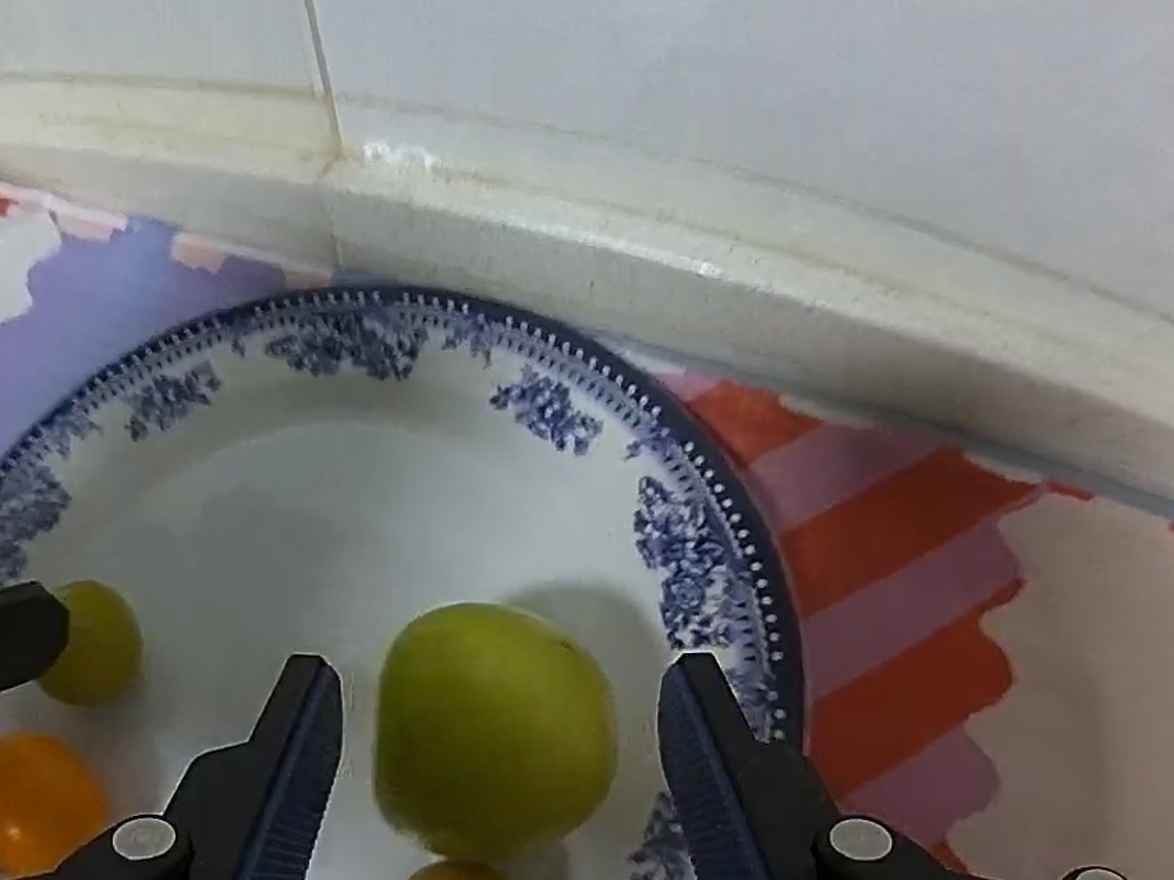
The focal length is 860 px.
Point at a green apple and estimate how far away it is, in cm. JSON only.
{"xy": [499, 740], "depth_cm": 13.7}
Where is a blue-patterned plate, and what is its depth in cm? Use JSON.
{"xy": [314, 469], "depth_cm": 21.5}
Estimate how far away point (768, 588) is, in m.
0.178
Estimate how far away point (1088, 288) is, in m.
0.166
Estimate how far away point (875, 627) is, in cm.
18.6
